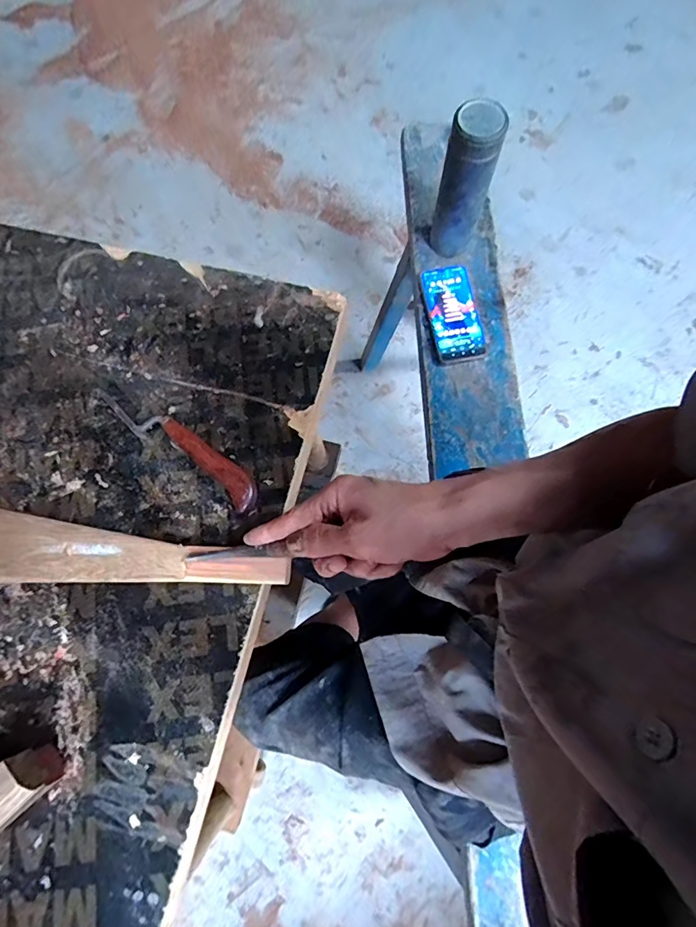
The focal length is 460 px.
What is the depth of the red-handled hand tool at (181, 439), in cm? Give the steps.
Edges: (101, 389), (255, 506)
Physical size across the line of sight ≈ 18.9 cm
Size in pixels = √((255 − 101)² + (506 − 389)²) = 193 px
Depth = focal length × physical size ÷ size in pixels = 460 × 18.9 ÷ 193 = 45.0 cm
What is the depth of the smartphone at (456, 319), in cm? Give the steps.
Edges: (440, 267), (462, 360)
Physical size across the line of sight ≈ 15.6 cm
Size in pixels = √((462 − 440)² + (360 − 267)²) = 96 px
Depth = focal length × physical size ÷ size in pixels = 460 × 15.6 ÷ 96 = 74.8 cm
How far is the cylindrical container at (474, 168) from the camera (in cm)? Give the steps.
Edges: (486, 98), (445, 257)
Physical size across the line of sight ≈ 24.9 cm
Size in pixels = √((486 − 445)² + (257 − 98)²) = 164 px
Depth = focal length × physical size ÷ size in pixels = 460 × 24.9 ÷ 164 = 69.8 cm
